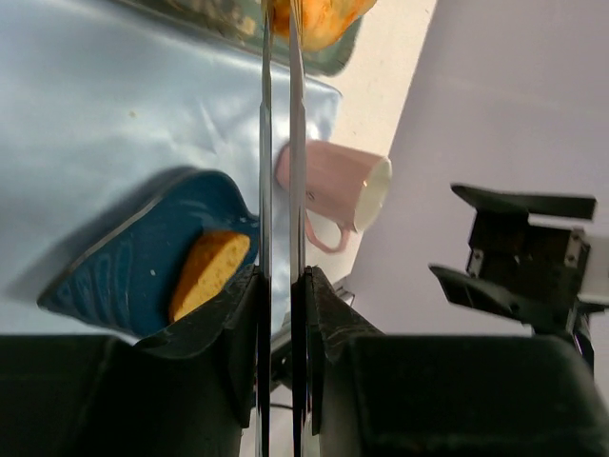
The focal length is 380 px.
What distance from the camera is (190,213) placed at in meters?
0.311

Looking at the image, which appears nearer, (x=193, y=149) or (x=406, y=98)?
(x=193, y=149)

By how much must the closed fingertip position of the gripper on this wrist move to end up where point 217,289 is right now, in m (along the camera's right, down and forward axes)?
(-0.071, 0.038, 0.207)

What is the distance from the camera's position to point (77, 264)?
232mm

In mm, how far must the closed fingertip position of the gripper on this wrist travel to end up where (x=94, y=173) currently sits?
173

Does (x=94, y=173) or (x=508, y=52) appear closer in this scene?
(x=94, y=173)

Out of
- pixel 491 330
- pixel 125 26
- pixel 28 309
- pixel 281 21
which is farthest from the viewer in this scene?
pixel 491 330

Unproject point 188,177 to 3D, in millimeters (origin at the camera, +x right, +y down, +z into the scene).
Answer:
(-82, -41, 282)

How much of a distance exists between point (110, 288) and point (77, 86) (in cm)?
13.7

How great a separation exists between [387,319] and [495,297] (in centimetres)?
56.2

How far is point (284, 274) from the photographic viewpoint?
489 millimetres

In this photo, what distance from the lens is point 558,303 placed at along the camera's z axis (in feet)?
1.072

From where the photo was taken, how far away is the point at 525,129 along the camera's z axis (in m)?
0.673

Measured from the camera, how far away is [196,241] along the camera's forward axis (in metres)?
0.335

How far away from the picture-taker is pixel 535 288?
1.127 ft

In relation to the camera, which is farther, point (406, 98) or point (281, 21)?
point (406, 98)

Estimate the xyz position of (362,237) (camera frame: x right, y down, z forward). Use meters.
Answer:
(0.141, 0.012, 0.812)

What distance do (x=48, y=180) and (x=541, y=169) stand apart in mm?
748

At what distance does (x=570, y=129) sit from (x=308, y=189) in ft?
1.762

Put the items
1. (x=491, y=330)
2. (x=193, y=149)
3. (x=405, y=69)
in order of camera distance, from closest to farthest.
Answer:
(x=193, y=149) → (x=405, y=69) → (x=491, y=330)

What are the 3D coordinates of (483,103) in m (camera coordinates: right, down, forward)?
(0.352, -0.243, 0.699)

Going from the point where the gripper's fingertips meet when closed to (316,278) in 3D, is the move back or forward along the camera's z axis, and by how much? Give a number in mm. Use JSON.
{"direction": "back", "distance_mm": 26}

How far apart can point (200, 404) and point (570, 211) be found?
382 mm

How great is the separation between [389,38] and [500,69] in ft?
0.893

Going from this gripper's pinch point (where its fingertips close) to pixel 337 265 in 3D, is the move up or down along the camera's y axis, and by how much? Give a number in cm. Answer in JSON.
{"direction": "down", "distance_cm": 4.8}

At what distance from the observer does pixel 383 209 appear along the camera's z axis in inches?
32.75

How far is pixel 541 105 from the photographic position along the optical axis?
25.75 inches
